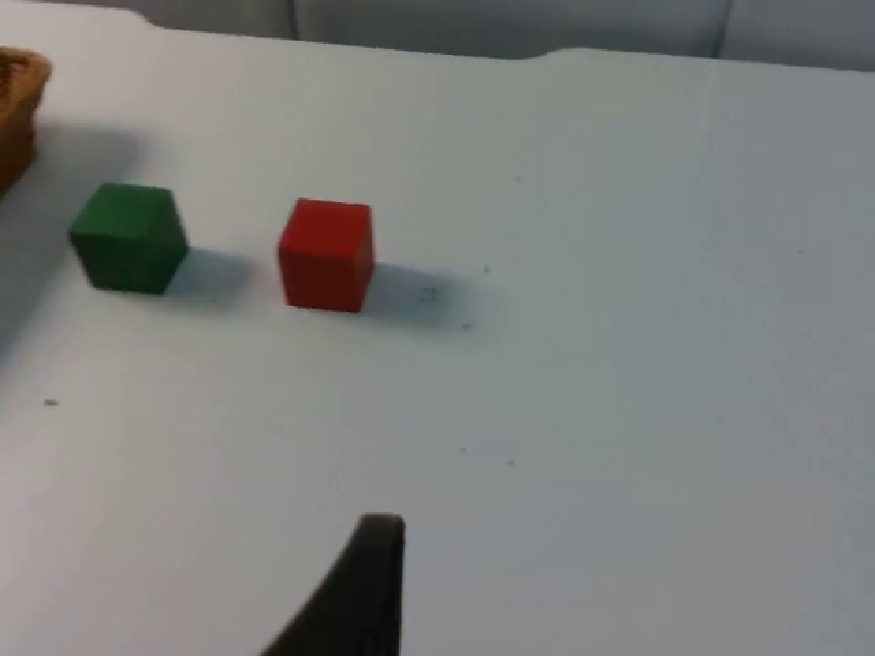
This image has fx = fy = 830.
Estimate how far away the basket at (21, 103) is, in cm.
61.9
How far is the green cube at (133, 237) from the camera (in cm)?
53.5
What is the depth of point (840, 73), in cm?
72.1
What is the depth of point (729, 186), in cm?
62.2
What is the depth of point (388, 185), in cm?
63.1
